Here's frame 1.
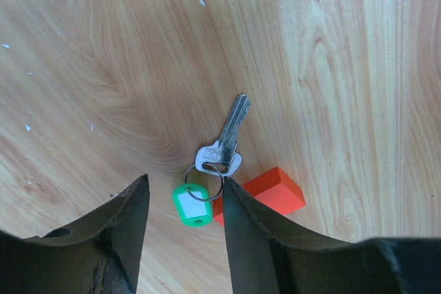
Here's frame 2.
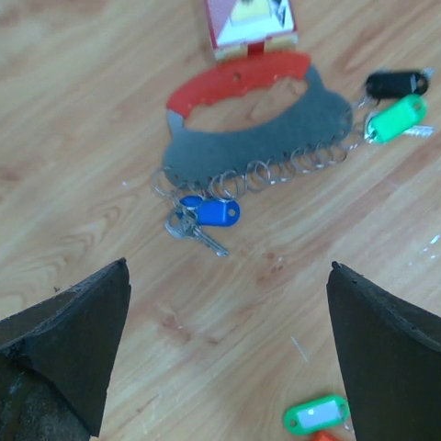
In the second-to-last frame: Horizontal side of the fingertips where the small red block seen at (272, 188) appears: right
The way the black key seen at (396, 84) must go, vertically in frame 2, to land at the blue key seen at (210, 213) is down.
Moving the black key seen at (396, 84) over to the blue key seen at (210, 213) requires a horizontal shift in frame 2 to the left.
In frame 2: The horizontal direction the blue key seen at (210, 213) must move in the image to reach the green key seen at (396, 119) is right.
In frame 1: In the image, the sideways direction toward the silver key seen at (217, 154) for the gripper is right.
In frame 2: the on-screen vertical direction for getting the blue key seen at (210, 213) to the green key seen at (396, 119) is up
